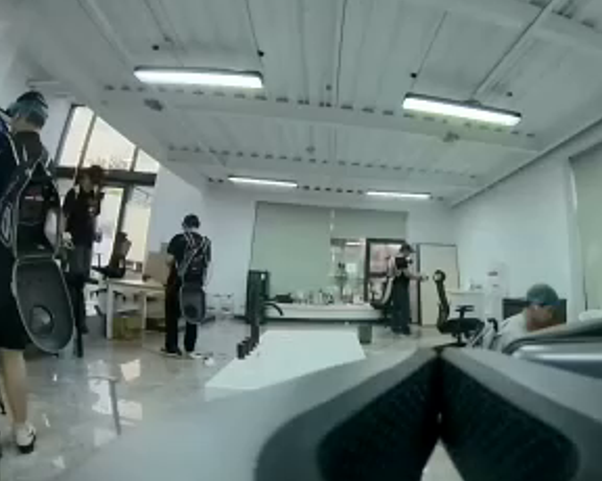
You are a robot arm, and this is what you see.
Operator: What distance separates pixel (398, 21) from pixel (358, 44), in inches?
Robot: 16.4 in
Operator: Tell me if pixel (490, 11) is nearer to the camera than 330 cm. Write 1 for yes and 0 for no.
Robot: 1
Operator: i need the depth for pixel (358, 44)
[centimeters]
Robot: 226.1 cm
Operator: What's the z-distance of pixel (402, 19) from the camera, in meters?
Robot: 1.879 m
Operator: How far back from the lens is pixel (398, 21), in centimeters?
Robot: 191.2 cm
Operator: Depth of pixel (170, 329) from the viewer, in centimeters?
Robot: 393.6 cm
